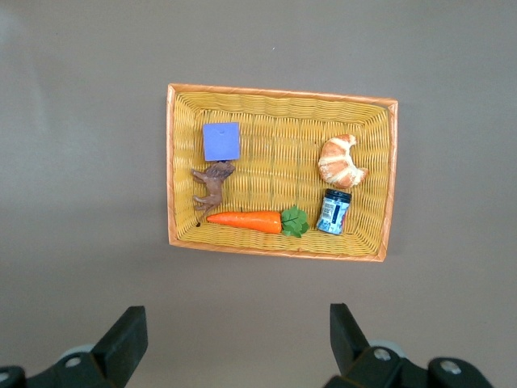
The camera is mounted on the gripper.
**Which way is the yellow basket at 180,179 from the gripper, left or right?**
Left.

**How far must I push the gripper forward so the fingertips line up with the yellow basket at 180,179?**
Around 15.7 in.

